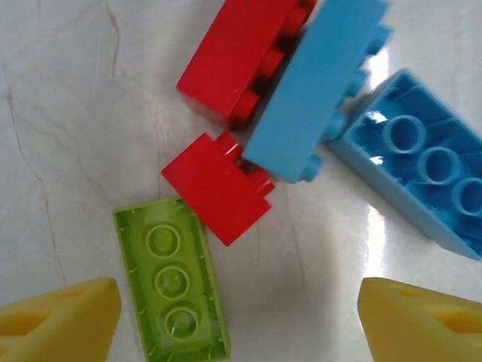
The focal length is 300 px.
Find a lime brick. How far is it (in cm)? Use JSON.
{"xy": [169, 290], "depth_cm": 11.4}
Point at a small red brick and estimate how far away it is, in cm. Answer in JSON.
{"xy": [217, 188], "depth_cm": 9.2}
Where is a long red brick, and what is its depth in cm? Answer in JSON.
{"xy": [241, 64], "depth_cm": 9.0}
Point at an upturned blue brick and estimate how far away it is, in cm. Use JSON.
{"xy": [422, 162], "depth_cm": 9.9}
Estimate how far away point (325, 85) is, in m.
0.090
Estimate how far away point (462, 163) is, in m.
0.108
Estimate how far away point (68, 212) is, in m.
0.123
